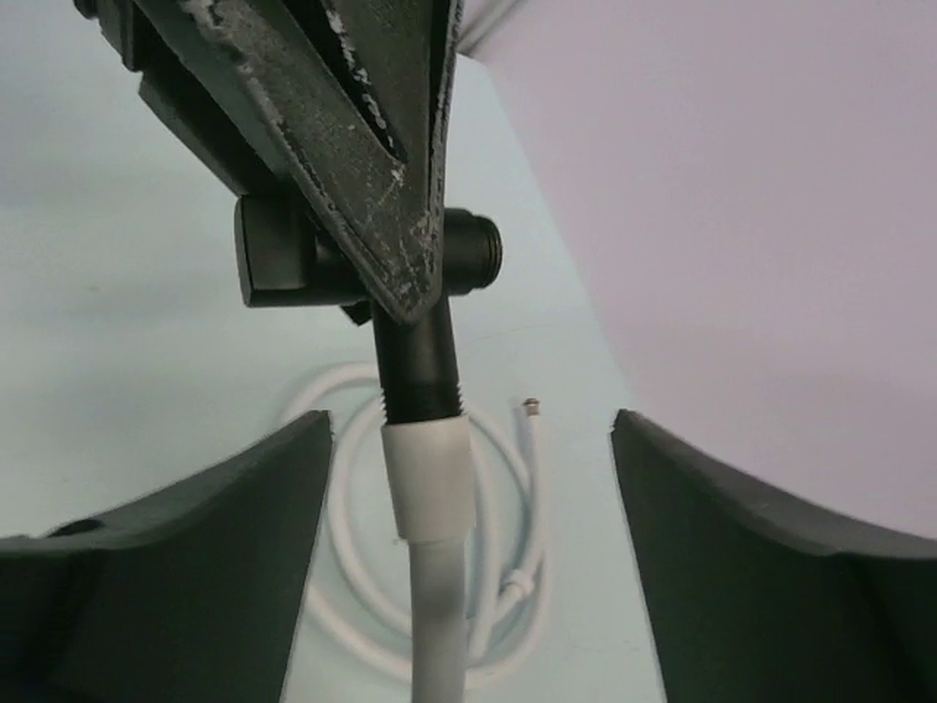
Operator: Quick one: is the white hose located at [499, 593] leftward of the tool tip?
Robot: no
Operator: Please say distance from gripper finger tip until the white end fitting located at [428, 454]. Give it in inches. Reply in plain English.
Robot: The distance separating the white end fitting located at [428, 454] from the fingertips is 0.8in.
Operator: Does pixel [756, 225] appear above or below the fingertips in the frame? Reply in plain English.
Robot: In the frame, pixel [756, 225] is above the fingertips.
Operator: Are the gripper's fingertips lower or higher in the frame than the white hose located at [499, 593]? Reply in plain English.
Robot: The gripper's fingertips are higher in the frame.
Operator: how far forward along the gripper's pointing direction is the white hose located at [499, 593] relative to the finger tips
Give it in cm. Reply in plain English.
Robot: Projected onto the approach axis, the distance from the fingertips to the white hose located at [499, 593] comes to 6.3cm.
